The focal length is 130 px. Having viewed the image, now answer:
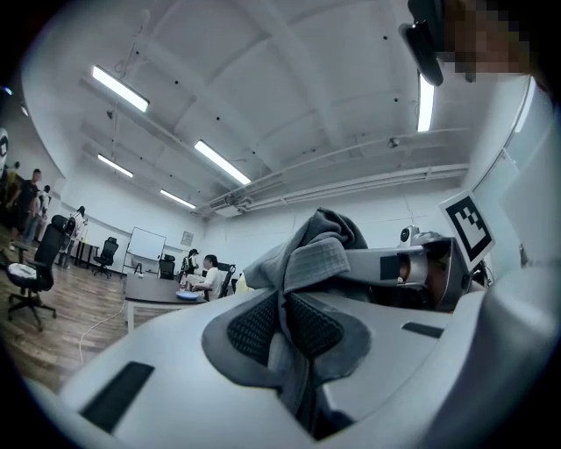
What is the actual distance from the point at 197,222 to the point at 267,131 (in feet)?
14.46

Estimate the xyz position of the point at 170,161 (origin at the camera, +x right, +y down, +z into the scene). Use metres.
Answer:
(-2.876, -1.639, 2.694)

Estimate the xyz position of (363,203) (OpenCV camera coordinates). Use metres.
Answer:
(1.690, -0.427, 2.405)

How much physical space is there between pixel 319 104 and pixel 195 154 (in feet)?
9.05

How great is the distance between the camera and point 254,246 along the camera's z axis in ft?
11.29

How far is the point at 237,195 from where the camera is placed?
3.77m

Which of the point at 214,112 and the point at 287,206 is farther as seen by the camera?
the point at 287,206

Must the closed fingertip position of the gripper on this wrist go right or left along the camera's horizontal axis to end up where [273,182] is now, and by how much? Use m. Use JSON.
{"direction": "left", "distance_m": 0.161}

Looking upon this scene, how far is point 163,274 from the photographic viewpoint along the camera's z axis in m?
2.45

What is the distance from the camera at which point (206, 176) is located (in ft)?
10.86

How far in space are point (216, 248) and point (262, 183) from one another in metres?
2.82

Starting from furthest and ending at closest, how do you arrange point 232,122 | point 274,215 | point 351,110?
point 274,215 > point 232,122 > point 351,110

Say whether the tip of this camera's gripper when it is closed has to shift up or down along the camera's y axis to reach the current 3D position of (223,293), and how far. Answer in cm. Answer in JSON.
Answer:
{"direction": "down", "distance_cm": 107.2}

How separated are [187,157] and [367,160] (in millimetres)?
3991

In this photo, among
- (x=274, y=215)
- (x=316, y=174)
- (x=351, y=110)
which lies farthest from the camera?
(x=274, y=215)

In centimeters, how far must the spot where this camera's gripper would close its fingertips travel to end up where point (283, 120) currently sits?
278.8

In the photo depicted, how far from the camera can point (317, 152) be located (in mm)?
2652

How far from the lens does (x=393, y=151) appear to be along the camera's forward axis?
1.99 metres

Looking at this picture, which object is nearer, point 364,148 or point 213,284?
point 213,284

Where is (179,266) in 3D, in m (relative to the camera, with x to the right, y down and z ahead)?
(-3.696, 1.550, 4.046)

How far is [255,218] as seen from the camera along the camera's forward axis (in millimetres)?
3848

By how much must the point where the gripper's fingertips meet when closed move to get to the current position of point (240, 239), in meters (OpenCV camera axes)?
(-1.189, 0.422, 3.743)

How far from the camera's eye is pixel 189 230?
4555 millimetres

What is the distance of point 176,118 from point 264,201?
2.58m

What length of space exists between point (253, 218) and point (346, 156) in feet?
9.54

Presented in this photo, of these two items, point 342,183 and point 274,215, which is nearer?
point 342,183

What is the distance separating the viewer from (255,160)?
114.63 inches
